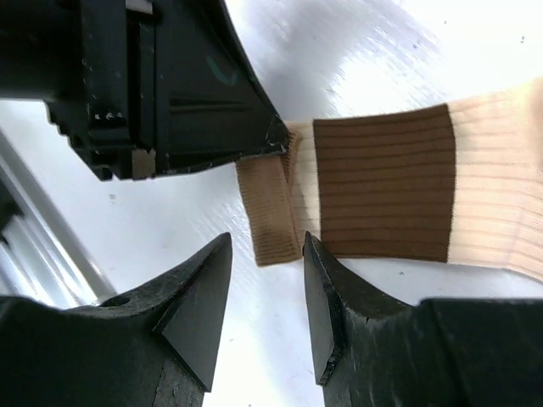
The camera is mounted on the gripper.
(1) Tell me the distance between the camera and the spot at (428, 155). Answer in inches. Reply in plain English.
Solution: Roughly 6.6 inches.
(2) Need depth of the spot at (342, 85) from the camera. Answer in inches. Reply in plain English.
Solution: Roughly 7.2 inches from the viewpoint.
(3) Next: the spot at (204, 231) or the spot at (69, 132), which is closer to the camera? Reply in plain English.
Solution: The spot at (69, 132).
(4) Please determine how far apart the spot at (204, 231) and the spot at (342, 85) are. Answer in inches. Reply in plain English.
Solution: That's roughly 4.7 inches.
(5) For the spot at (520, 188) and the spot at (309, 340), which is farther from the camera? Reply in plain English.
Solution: The spot at (309, 340), by depth.
